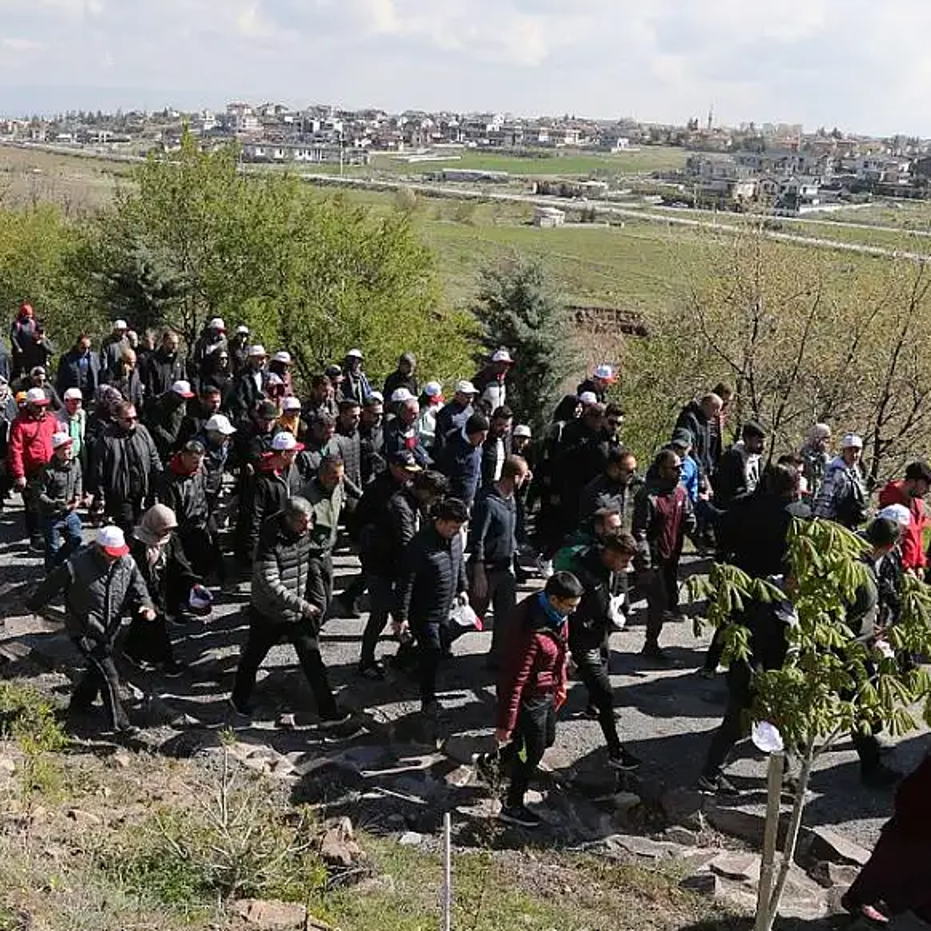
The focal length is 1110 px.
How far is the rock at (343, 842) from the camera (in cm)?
756.2
